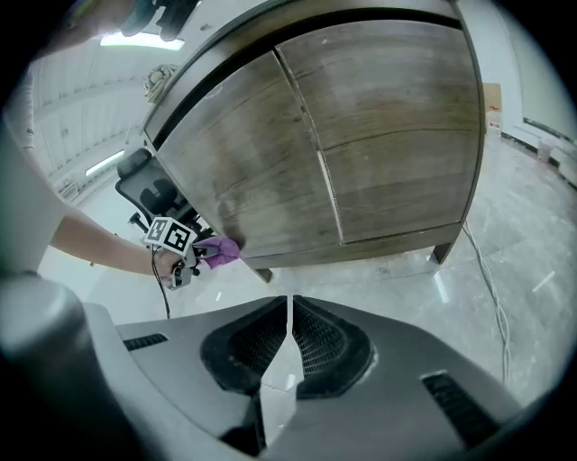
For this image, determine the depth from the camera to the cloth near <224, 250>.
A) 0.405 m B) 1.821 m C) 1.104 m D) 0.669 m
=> A
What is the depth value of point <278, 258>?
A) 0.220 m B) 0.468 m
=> B
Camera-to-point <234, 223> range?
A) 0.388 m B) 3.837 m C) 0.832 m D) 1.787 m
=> A
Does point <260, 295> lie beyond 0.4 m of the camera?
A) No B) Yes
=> B
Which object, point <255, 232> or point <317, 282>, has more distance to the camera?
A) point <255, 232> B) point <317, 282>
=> B
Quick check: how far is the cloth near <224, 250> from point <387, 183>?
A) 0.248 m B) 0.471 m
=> B
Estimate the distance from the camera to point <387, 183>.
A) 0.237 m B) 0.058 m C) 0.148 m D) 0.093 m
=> A
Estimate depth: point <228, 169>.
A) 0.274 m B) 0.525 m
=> A
